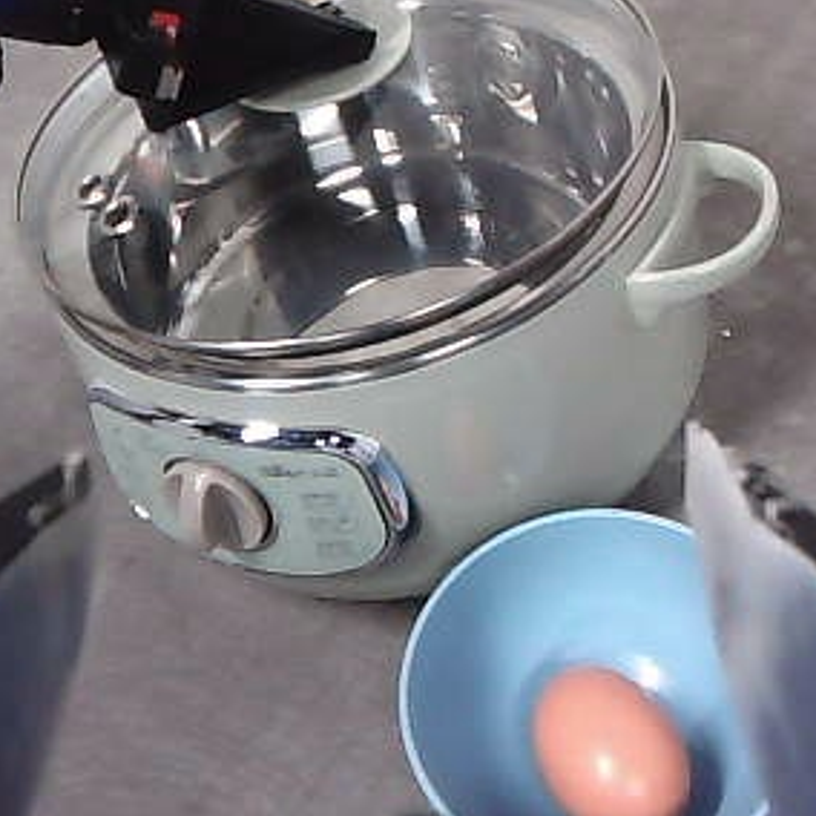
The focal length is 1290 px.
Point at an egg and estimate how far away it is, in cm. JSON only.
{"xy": [610, 751], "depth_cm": 38.8}
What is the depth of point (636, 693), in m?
0.398
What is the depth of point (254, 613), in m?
0.490
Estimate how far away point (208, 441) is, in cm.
40.3
